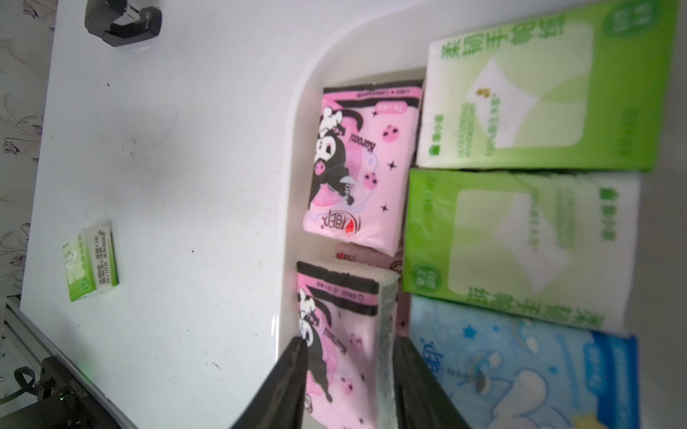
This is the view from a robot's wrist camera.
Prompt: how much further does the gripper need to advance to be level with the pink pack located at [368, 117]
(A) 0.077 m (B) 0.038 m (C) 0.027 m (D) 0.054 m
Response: D

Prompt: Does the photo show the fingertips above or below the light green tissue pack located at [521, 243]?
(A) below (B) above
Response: A

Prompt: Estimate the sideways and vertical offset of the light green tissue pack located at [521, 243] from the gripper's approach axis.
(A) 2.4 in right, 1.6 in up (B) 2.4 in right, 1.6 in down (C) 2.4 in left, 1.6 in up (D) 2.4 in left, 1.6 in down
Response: A

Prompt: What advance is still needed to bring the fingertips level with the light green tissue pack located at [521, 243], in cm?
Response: 1.0 cm

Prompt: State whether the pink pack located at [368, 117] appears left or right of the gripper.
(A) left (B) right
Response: B

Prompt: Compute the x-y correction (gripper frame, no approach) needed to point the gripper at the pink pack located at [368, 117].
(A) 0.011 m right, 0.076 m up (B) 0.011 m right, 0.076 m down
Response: A

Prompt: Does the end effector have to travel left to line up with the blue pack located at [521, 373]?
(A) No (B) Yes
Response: A

